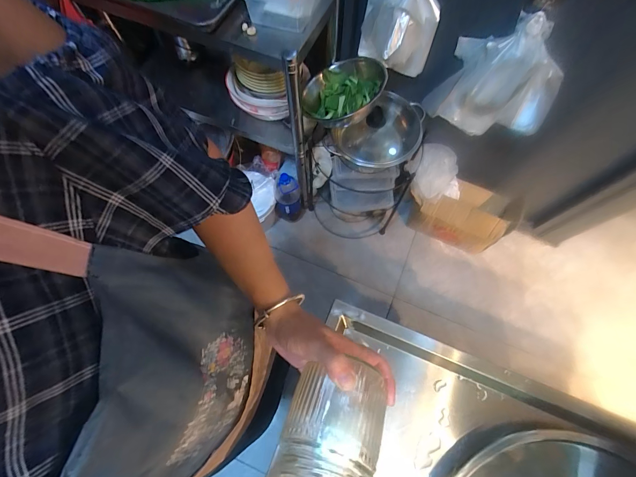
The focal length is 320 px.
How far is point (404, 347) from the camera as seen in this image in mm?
490

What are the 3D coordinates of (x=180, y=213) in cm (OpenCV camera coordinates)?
(-9.2, -1.7, 21.3)

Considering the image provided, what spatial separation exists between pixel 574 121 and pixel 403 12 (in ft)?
1.893

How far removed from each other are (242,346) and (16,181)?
11.26 inches

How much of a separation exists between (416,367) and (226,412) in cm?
28.3

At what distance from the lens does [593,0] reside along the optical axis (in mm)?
639

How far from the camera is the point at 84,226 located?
0.184m

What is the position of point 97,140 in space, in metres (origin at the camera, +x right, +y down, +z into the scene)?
(-0.117, -0.052, 0.169)

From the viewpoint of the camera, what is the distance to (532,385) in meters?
0.459

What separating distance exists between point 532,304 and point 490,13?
3.347ft

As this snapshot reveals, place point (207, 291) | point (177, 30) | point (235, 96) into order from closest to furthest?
1. point (207, 291)
2. point (177, 30)
3. point (235, 96)

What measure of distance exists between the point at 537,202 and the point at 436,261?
41.2cm

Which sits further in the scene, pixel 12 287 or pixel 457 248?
pixel 457 248

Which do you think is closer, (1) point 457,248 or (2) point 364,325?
(2) point 364,325

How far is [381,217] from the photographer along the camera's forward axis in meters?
1.342

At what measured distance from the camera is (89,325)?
0.579 ft

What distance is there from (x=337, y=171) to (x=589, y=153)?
0.760 metres

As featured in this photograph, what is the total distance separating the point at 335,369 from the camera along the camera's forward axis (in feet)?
0.871

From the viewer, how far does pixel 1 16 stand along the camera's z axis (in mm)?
156

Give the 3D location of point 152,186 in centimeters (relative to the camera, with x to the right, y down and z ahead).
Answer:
(-10.1, -3.2, 19.3)

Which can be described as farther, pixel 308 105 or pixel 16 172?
pixel 308 105

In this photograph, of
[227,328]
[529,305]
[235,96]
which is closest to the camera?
[227,328]

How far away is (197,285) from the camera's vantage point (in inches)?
11.88
